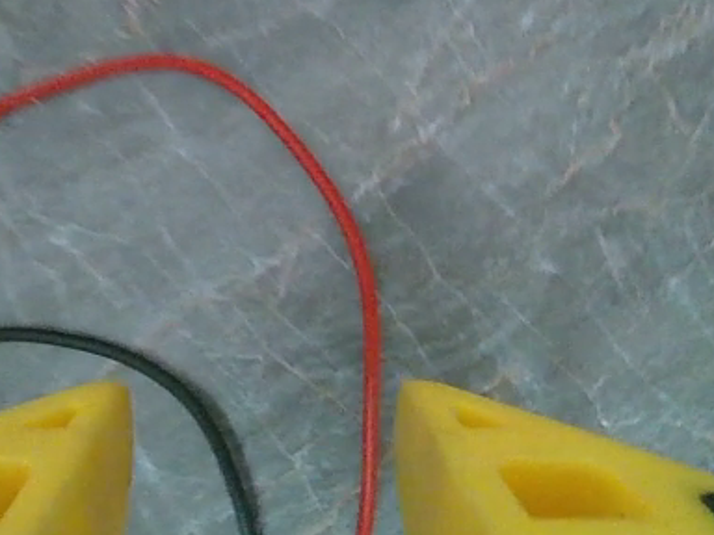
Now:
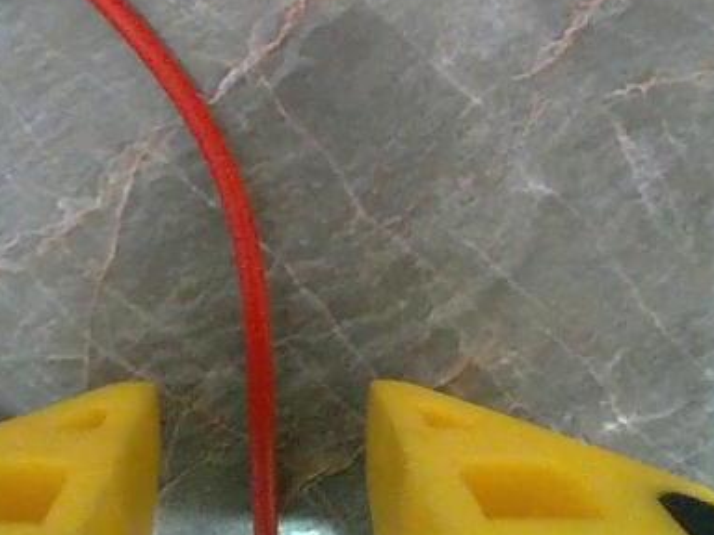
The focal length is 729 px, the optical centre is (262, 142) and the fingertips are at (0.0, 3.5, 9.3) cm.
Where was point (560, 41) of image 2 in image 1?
[562, 179]
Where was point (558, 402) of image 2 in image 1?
[562, 408]
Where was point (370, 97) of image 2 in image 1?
[445, 206]
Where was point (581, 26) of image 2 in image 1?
[574, 171]
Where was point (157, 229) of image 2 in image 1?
[310, 279]
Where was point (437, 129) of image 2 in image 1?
[485, 228]
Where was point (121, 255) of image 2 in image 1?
[288, 294]
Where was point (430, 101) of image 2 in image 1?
[481, 211]
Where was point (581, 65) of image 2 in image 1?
[574, 194]
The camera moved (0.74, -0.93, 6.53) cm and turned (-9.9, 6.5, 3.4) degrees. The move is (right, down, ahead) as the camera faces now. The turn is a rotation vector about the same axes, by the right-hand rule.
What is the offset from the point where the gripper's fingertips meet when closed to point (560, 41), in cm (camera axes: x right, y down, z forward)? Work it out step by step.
Same point in image 1: (562, 179)
Lens distortion: small
Corrected for the turn = (562, 179) rotated by (9.9, -6.5, -3.4) degrees = (469, 39)
Disparity in x = 469 - 560 = -91 px
Pixels from centre = 469 - 262 = 207 px
Depth = (focal length × move right - pixels from centre × move ahead) / disparity = (729 × 0.74 - 207 × 6.53) / (-91) = (539.46 - 1351.71) / (-91) = -812.25 / (-91) = 8.9 cm
Right of the camera = (x - centre x) × depth / focal length = (560 - 262) × 8.9 / 729 = 3.6 cm
Down from the camera = (y - centre y) × depth / focal length = (41 - 142) × 8.9 / 729 = -1.2 cm
Offset = (right, down, depth) - fingertips = (3.6, -1.2, 8.9) - (0.0, 3.5, 9.3) = (3.6, -4.7, -0.4) cm
Is that point where the fingertips would close? no
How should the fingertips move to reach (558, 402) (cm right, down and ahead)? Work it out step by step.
Same point in image 1: (562, 408)
Lens distortion: small
Corrected for the turn = (562, 408) rotated by (9.9, -6.5, -3.4) degrees = (469, 251)
Disparity in y = 251 - 402 = -151 px
Pixels from centre = 251 - 142 = 109 px
Depth = (focal length × move down - pixels from centre × move ahead) / disparity = (729 × (-0.93) - 109 × 6.53) / (-151) = (-677.97 - 711.77) / (-151) = -1389.74 / (-151) = 9.2 cm
Right of the camera = (x - centre x) × depth / focal length = (558 - 262) × 9.2 / 729 = 3.7 cm
Down from the camera = (y - centre y) × depth / focal length = (402 - 142) × 9.2 / 729 = 3.3 cm
Offset = (right, down, depth) - fingertips = (3.7, 3.3, 9.2) - (0.0, 3.5, 9.3) = (3.7, -0.2, -0.1) cm
Is that point where the fingertips would close? maybe
